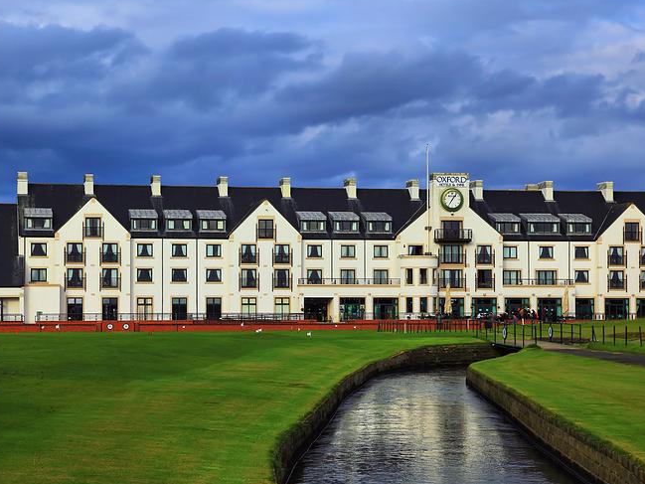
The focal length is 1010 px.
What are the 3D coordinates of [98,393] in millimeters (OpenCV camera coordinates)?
(-7019, 4744, 31620)

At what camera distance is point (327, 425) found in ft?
121

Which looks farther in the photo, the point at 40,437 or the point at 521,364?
the point at 521,364

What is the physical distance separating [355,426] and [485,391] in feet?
40.0

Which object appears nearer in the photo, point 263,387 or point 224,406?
point 224,406

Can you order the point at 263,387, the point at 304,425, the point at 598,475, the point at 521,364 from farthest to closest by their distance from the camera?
1. the point at 521,364
2. the point at 263,387
3. the point at 304,425
4. the point at 598,475

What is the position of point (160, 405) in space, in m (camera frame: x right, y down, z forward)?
(-4.74, 4.80, 29.52)

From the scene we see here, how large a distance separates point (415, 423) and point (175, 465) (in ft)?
60.0

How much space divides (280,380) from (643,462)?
21.0 metres

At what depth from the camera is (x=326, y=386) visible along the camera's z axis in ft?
139

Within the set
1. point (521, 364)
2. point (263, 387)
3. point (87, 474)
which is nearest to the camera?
point (87, 474)

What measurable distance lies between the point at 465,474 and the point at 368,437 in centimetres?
684

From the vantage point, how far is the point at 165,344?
54.8 metres

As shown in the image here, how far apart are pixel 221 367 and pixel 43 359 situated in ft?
25.4

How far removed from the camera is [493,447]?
107ft

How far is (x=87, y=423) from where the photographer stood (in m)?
25.1

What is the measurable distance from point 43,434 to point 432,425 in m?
17.9

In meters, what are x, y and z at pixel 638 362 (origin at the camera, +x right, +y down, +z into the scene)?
(16.24, 6.19, 52.66)

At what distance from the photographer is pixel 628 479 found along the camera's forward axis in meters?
23.1

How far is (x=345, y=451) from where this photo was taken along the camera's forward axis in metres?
31.7

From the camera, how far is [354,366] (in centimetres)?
5509

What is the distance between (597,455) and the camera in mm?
25832

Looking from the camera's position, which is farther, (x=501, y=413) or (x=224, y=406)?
(x=501, y=413)
